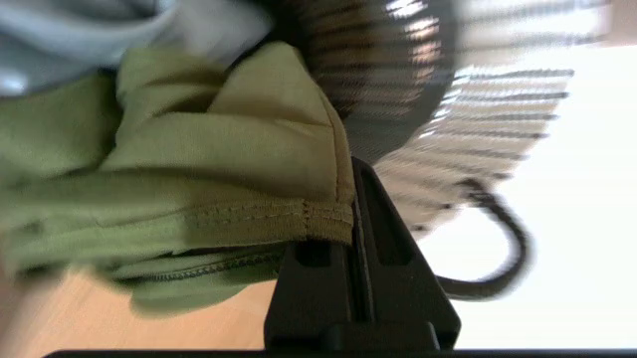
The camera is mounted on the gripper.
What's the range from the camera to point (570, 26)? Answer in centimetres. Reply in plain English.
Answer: The estimated depth of point (570, 26) from the camera is 35.8 cm.
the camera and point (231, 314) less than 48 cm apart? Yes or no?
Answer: No.
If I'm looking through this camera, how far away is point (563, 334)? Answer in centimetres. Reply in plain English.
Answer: Point (563, 334) has a depth from the camera of 43.5 cm.
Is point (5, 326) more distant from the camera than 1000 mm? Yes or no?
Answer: No.
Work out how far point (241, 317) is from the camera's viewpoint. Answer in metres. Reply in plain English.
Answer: Point (241, 317) appears at a camera distance of 0.699 m.
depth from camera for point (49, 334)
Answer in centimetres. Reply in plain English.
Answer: The camera is separated from point (49, 334) by 53.3 cm.
